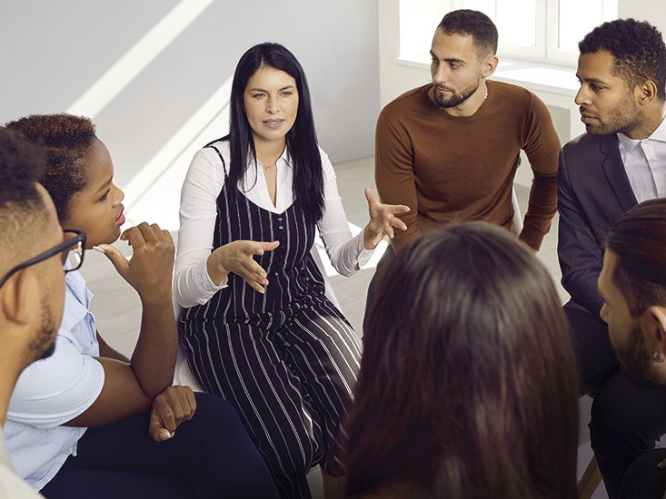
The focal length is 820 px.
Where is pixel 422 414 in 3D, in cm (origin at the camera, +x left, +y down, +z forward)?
(-11, 20, 97)

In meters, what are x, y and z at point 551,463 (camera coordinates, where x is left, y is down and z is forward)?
(-0.27, 0.27, 1.02)

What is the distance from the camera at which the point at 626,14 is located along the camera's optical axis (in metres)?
3.49

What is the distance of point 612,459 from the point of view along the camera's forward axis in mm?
2009

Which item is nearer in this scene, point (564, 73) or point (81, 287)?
point (81, 287)

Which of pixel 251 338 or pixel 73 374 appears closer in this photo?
pixel 73 374

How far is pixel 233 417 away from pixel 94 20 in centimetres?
311

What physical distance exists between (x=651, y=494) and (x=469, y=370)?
915 millimetres

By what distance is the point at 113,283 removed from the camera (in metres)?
3.83

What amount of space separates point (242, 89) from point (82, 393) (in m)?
1.01

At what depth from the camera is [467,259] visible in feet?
3.20

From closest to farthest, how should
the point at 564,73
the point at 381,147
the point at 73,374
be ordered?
the point at 73,374 → the point at 381,147 → the point at 564,73

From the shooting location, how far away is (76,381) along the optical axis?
1.55 m

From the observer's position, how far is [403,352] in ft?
3.20

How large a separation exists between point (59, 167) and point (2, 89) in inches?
108

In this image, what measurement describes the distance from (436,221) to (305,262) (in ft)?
1.84

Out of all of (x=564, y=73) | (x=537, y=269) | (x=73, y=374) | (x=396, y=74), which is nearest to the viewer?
(x=537, y=269)

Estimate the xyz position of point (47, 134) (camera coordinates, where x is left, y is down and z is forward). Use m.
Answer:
(0.61, -0.25, 1.76)

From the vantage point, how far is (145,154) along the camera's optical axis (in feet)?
15.2

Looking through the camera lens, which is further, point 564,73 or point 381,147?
point 564,73

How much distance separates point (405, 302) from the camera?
98cm

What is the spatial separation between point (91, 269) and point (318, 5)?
2212mm

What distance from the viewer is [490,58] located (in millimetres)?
2629
